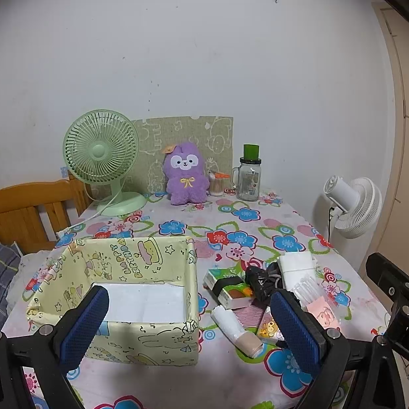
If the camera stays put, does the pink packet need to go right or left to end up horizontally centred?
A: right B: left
B: left
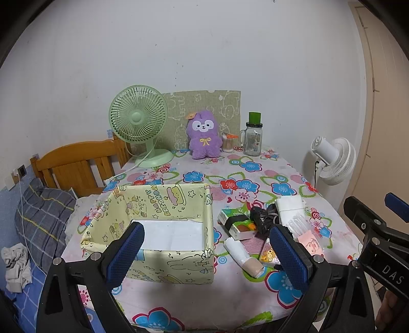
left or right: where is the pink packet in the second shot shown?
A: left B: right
B: right
